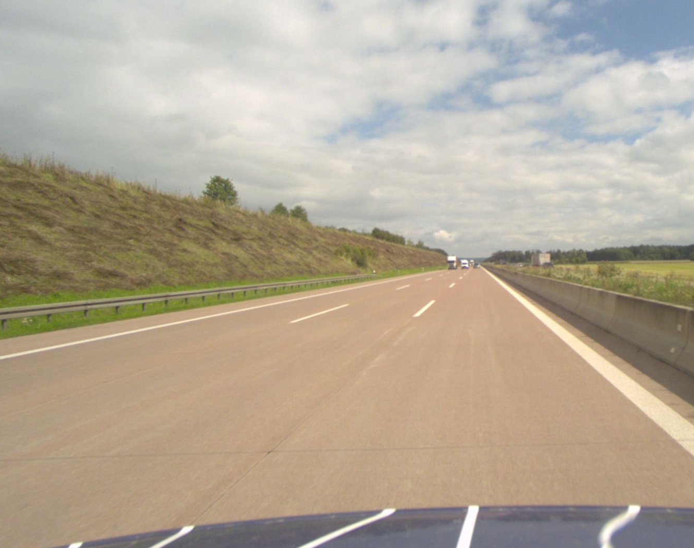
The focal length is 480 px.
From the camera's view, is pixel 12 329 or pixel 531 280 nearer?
pixel 12 329

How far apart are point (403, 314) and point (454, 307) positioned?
96.3 inches

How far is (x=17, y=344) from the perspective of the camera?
590 inches

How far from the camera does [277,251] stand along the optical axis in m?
52.6

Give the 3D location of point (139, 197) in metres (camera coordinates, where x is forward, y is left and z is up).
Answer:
(43.45, 15.41, 6.10)

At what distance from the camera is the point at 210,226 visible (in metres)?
46.0

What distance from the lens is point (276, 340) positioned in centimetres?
1194

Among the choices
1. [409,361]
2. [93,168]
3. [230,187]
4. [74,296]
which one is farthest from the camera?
[230,187]

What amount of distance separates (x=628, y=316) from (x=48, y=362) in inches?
445

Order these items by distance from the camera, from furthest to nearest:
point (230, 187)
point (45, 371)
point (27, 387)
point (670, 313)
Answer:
point (230, 187) → point (45, 371) → point (27, 387) → point (670, 313)

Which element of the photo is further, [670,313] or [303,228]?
[303,228]

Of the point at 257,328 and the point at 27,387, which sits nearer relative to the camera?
the point at 27,387

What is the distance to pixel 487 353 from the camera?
8.30 m

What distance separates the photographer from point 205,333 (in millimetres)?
14277

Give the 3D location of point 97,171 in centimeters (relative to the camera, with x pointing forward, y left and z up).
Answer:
(4156, 1740, 766)

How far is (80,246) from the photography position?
94.1 ft

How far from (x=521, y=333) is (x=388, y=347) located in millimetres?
3060

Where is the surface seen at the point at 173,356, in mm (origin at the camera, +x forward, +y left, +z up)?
(10898, 3257, -1647)

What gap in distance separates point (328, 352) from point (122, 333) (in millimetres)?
8436

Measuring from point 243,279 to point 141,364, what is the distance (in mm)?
27738

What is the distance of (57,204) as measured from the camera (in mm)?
32682

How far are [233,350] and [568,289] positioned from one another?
9.80 meters

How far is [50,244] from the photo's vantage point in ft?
89.6
